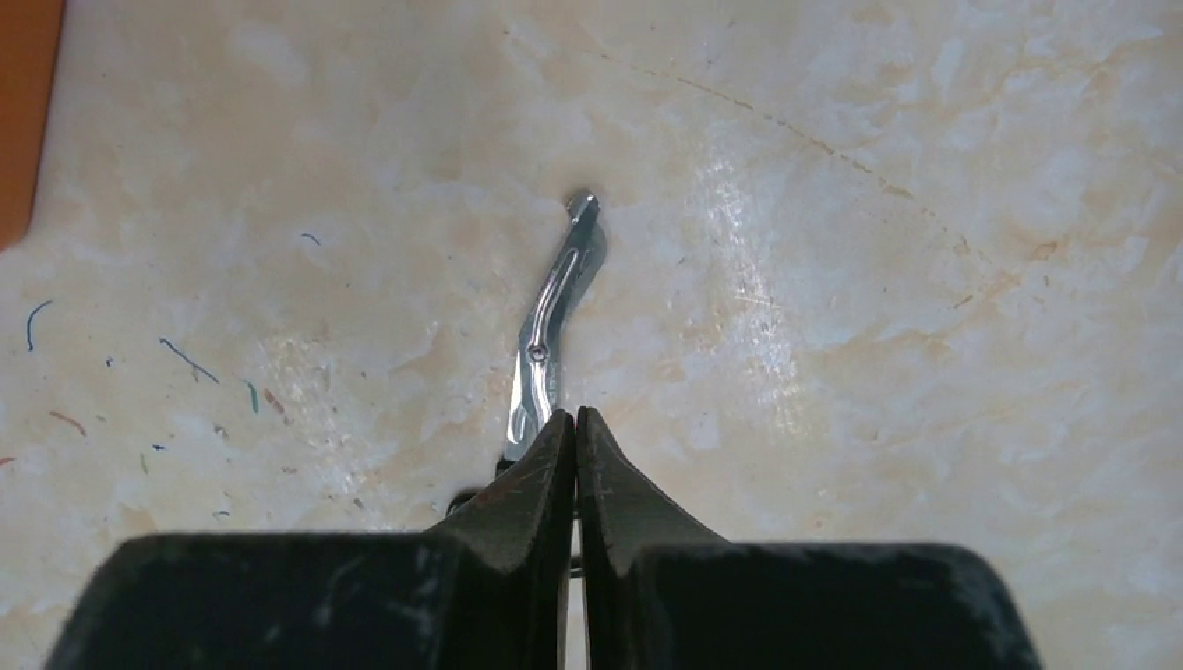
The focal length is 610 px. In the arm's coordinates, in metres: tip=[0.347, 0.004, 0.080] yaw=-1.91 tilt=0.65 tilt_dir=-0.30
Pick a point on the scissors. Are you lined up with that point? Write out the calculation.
Scissors: at (551, 314)
Where the gripper would land if lowered vertically: (584, 356)
Error right in the image ≈ -0.012 m
Error up in the image ≈ 0.015 m
Image right, in the arm's axes = (cos(yaw), sin(yaw)) = (cos(-1.91), sin(-1.91)) = (-0.333, -0.943)
Image up, in the arm's axes = (-sin(yaw), cos(yaw)) = (0.943, -0.333)
Move = error right · image right + error up · image up = -0.012 · (-0.333, -0.943) + 0.015 · (0.943, -0.333) = (0.018, 0.006) m
Target = tip + move = (0.347, 0.004) + (0.018, 0.006) = (0.365, 0.010) m
Length of the move = √(0.018² + 0.006²) = 0.019 m
Lined up (within 0.02 m)? 0.019 < 0.02, so yes
